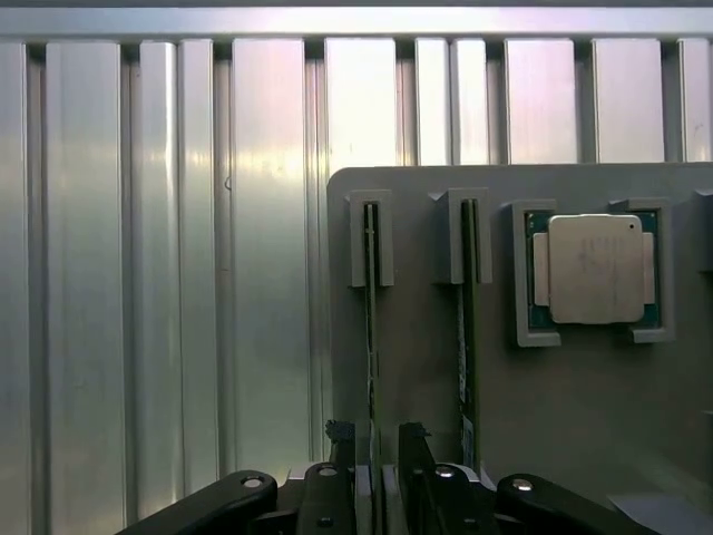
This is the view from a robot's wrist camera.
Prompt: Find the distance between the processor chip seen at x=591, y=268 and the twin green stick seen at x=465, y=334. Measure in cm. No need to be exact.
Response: about 6 cm

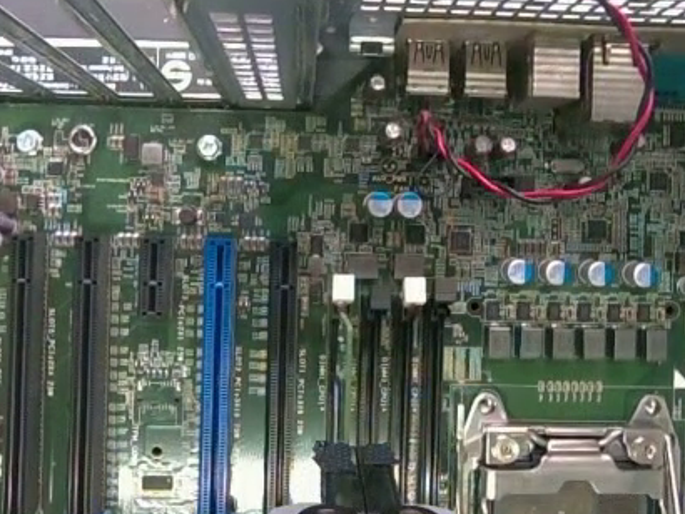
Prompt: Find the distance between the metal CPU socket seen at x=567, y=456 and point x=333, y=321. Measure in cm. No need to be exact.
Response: about 9 cm

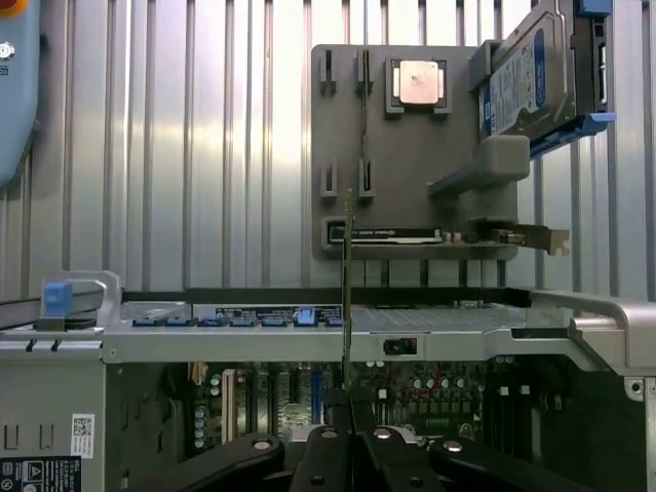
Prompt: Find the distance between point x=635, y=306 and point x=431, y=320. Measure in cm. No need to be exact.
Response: about 13 cm

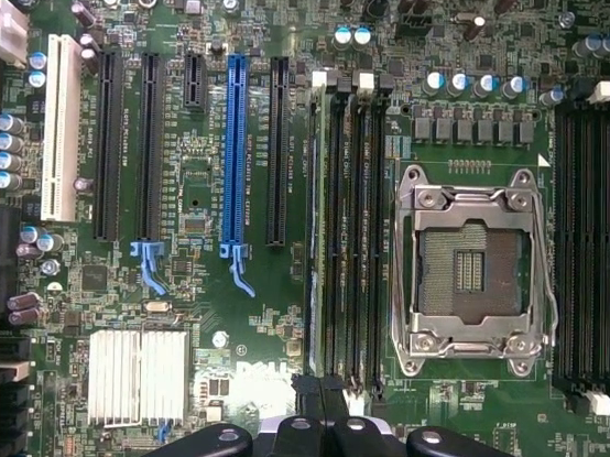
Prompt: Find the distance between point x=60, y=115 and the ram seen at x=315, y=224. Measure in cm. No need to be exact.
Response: about 13 cm

